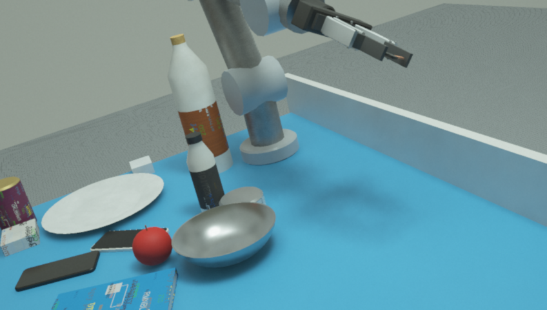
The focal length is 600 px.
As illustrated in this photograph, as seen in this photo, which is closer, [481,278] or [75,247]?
[481,278]

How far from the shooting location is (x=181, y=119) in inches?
51.89

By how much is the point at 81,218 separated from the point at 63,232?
7.9cm

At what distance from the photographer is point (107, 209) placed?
1293 mm

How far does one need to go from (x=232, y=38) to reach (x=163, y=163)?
38.7 centimetres

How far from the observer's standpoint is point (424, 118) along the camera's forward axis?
1.08 m

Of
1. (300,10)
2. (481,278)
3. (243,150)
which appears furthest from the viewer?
(243,150)

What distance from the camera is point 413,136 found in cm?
111.5

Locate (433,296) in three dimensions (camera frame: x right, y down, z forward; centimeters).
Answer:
(20.9, 18.5, 78.5)

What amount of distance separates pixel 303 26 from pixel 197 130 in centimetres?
49.0

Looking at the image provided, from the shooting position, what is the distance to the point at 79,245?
1172mm

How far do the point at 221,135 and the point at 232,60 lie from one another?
168 millimetres

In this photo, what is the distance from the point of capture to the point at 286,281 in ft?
2.94

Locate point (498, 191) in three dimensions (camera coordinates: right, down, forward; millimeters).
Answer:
(354, 57, 942)

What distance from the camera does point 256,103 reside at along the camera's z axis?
1293 millimetres

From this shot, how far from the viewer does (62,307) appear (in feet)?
3.09

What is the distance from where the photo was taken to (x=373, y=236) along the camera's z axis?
956 mm

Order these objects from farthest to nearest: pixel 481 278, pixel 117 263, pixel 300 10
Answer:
pixel 117 263, pixel 300 10, pixel 481 278

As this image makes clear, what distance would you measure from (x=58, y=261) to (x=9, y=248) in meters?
0.16

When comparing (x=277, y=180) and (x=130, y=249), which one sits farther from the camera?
(x=277, y=180)

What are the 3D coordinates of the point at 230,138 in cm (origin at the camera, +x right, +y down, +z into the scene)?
(-11.1, -4.3, 155.1)

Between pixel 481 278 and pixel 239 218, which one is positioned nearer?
pixel 481 278

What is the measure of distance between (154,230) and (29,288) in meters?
0.25
